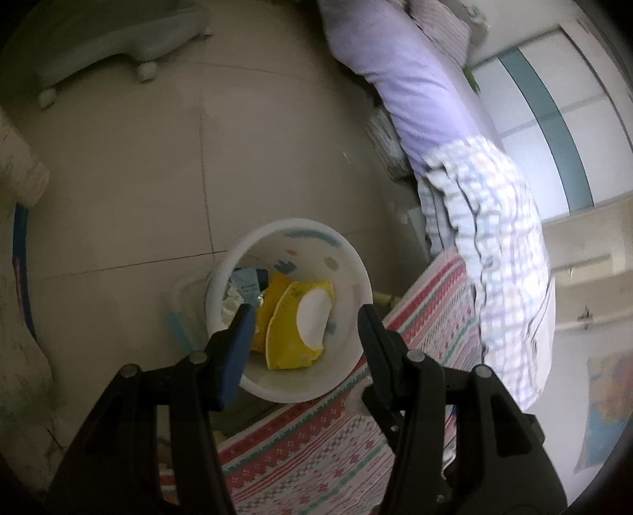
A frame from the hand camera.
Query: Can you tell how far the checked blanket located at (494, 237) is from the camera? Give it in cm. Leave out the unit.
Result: 38.5
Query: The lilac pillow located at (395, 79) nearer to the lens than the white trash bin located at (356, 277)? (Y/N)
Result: N.
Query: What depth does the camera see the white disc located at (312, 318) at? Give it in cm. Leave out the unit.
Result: 27.0
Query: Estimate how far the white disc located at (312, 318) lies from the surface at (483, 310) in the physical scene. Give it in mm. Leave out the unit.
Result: 379
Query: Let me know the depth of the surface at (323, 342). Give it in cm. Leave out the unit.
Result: 29.7
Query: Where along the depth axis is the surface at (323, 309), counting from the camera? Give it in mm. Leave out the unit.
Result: 283
